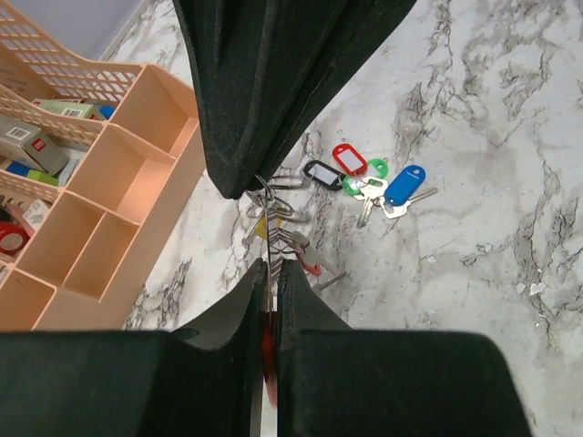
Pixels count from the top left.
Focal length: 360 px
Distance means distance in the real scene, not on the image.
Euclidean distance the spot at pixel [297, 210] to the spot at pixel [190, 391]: 31.9 centimeters
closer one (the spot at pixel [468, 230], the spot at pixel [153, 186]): the spot at pixel [468, 230]
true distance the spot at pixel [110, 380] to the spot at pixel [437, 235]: 31.1 centimeters
